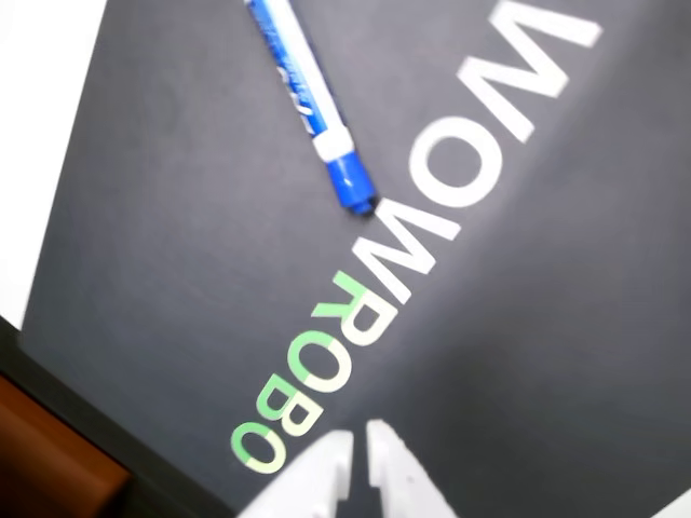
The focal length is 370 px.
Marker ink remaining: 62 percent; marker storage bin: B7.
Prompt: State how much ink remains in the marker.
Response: 62 percent

Prompt: What is the depth value of the marker at (308, 101)?
Response: 16.8 centimetres

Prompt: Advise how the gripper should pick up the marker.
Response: Close the fingers gently across the middle of its barrel, keeping the cap on.

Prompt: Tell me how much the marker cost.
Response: I can't tell what the marker cost from a photo.

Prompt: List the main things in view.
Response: Blue and white marker, dark surface with printed lettering, white gripper fingers, brown object in the corner

Prompt: Distance of the spot at pixel (290, 161) from the lens?
Response: 19.3 centimetres

Prompt: Give the 3D distance separating the marker at (308, 101) and the spot at pixel (573, 167).
Response: 12.0 centimetres

Prompt: Give me the direct distance from the spot at pixel (290, 161) to the spot at pixel (119, 260).
Response: 13.3 centimetres

